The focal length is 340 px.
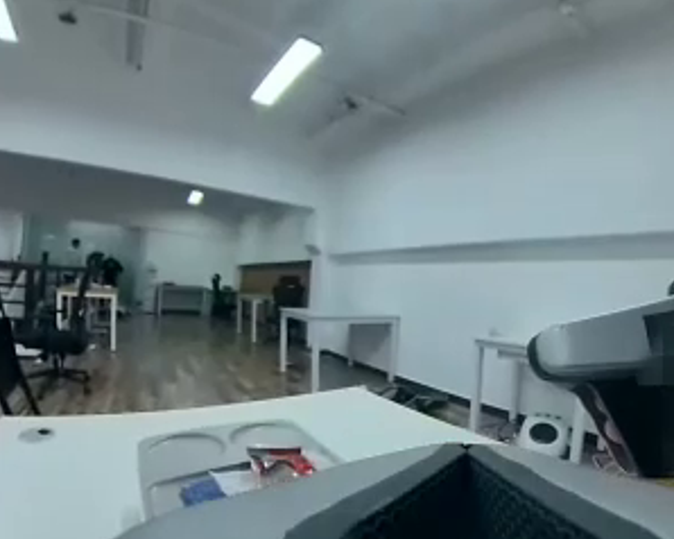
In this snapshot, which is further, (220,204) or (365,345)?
(220,204)

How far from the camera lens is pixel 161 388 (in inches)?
120.75

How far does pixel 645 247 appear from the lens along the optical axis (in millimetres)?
1519

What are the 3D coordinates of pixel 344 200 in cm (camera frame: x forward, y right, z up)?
(456.2, 8.4, 90.3)

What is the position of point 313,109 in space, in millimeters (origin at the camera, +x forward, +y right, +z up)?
(4270, -376, 1992)

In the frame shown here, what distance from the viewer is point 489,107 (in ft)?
8.591

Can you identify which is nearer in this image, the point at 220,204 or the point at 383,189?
the point at 383,189

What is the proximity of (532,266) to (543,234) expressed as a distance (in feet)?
0.885

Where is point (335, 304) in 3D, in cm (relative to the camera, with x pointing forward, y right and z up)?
(474.2, -2.4, -47.2)

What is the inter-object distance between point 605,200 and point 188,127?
440.9 centimetres

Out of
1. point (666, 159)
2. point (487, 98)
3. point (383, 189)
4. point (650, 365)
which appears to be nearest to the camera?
point (650, 365)

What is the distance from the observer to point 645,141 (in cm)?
147.4

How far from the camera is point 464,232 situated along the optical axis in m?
2.789

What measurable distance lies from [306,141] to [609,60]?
385.5 centimetres

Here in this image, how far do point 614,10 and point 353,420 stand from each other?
2.953 metres

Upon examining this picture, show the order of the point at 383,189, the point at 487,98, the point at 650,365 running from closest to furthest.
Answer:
the point at 650,365, the point at 487,98, the point at 383,189

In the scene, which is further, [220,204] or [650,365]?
[220,204]

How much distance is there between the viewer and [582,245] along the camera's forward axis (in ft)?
6.257

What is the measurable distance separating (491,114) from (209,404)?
11.061 ft

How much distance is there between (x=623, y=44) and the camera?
1.570 metres

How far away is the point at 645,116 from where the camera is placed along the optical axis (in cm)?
146.8

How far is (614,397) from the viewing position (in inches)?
5.14

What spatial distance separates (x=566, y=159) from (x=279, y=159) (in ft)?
11.857
